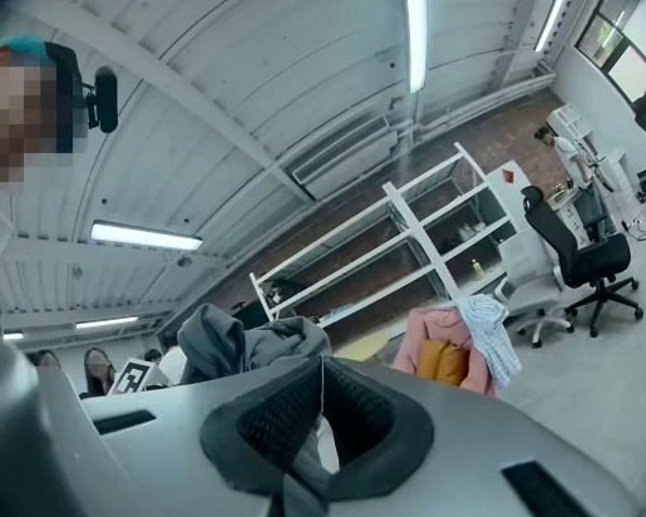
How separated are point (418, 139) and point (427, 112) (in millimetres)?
535

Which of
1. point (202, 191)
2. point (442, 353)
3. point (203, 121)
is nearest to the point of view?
point (442, 353)

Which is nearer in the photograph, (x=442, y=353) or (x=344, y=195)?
(x=442, y=353)

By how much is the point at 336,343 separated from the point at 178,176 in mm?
2647

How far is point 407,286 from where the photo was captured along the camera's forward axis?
2.242 metres

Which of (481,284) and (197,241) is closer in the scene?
(481,284)

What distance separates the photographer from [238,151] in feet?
5.239

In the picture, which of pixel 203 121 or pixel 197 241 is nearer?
pixel 203 121

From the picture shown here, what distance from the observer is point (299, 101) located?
141.5 cm

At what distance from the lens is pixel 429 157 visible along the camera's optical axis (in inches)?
89.67

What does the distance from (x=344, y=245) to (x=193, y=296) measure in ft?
10.318

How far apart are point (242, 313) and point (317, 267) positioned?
1.251 metres

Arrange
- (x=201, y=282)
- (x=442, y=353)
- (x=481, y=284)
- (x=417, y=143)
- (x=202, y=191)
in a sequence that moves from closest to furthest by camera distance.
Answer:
(x=442, y=353) < (x=481, y=284) < (x=202, y=191) < (x=417, y=143) < (x=201, y=282)

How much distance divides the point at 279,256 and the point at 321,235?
2.423 ft

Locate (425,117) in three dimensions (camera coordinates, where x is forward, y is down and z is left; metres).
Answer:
(2.105, -1.972, -1.404)

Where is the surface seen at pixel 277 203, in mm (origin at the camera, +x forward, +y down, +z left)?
(2678, -795, 654)

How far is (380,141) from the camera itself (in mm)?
1970

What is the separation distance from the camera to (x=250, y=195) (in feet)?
7.331

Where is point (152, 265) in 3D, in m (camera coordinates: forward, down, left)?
(2.254, 0.072, 2.508)

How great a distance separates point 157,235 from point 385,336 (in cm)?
225.2

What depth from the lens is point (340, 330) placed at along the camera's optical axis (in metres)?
2.451

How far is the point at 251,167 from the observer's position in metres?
1.856

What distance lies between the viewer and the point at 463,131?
6.987ft
